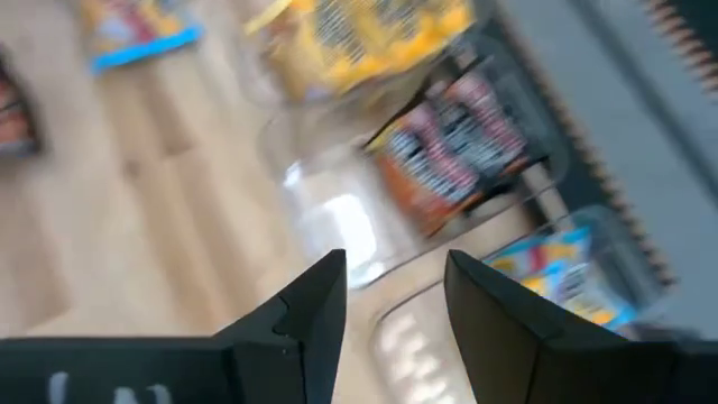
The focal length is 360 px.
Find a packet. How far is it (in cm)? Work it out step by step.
Location: (432, 184)
Endpoints: (389, 122), (456, 215)
Apparent span = √((456 − 389)² + (215 − 122)²) = 115 px
Real span ≈ 11.9 cm
Distance = focal length × real span / apparent span = 360 × 11.9 / 115 = 37.3 cm
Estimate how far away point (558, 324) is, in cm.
6.2
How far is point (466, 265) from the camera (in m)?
0.09
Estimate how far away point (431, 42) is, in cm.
38.6
